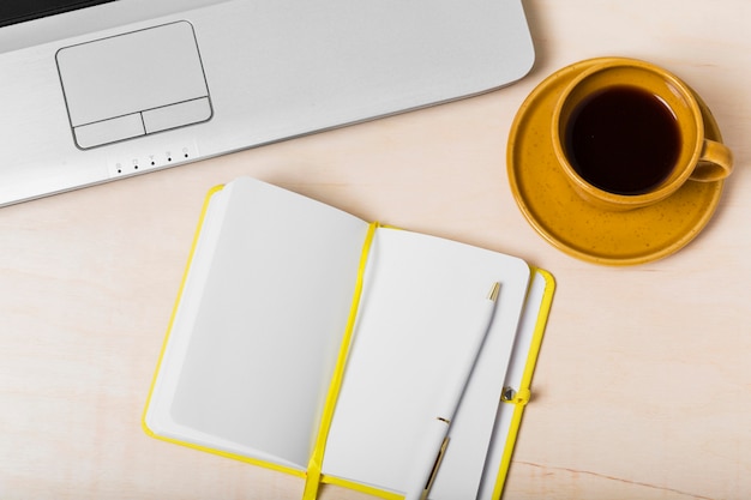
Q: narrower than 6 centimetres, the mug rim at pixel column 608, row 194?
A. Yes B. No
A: B.
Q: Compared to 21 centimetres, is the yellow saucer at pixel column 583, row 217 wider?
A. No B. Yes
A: A.
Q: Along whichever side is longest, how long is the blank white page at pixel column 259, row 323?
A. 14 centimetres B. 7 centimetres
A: A.
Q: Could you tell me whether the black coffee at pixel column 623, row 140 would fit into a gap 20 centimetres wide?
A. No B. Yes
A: B.
